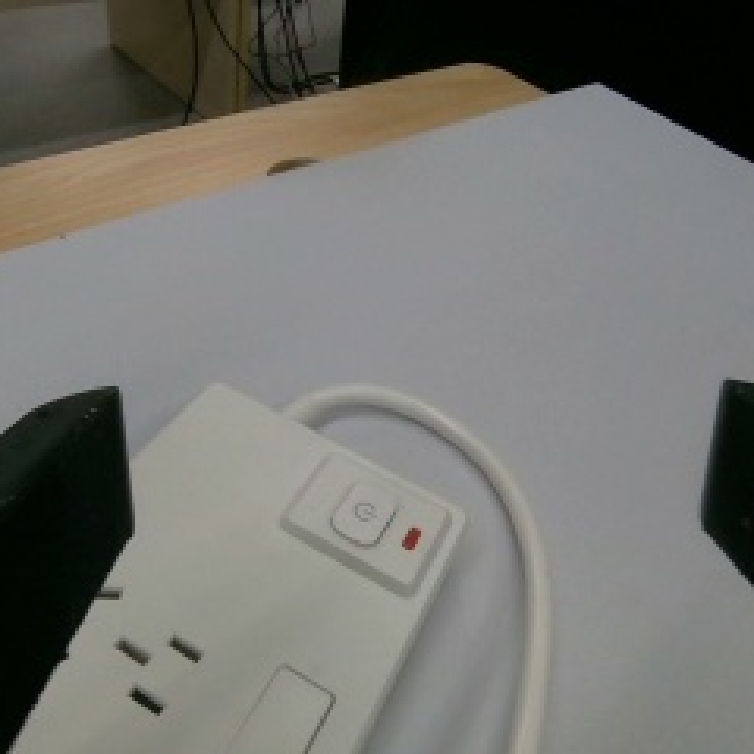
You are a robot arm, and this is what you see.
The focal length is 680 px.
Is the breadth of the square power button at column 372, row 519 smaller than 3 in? Yes.
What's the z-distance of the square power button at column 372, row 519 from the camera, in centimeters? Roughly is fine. The camera is 17 cm from the square power button at column 372, row 519.
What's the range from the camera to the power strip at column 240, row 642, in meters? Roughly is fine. Around 0.15 m.
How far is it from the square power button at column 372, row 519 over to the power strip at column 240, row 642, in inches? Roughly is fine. I get 2 in.
